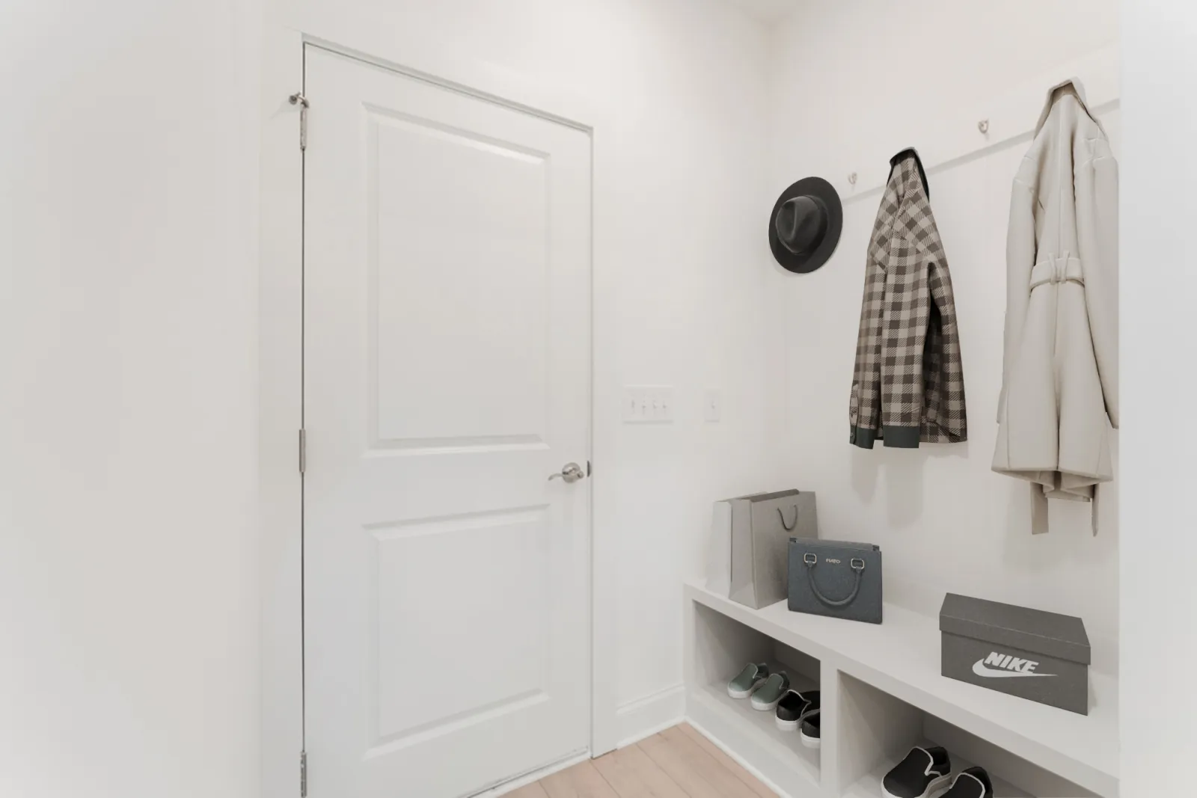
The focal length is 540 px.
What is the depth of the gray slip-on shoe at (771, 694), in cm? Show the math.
Edges: (785, 674), (755, 709)
Real size across the line of sight ≈ 14.6 cm
Size in pixels = √((785 − 755)² + (709 − 674)²) = 46 px
Depth = focal length × real size ÷ size in pixels = 540 × 14.6 ÷ 46 = 171.4 cm
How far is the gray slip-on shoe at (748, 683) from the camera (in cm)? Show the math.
Edges: (764, 663), (730, 697)
Real size across the line of sight ≈ 15.7 cm
Size in pixels = √((764 − 730)² + (697 − 663)²) = 48 px
Depth = focal length × real size ÷ size in pixels = 540 × 15.7 ÷ 48 = 176.6 cm
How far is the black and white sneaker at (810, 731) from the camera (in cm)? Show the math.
Edges: (814, 709), (814, 748)
Real size across the line of sight ≈ 10.8 cm
Size in pixels = 748 − 709 = 39 px
Depth = focal length × real size ÷ size in pixels = 540 × 10.8 ÷ 39 = 149.5 cm
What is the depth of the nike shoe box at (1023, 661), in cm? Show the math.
Edges: (939, 628), (1090, 658)
Real size across the line of sight ≈ 32.8 cm
Size in pixels = √((1090 − 939)² + (658 − 628)²) = 154 px
Depth = focal length × real size ÷ size in pixels = 540 × 32.8 ÷ 154 = 115.0 cm
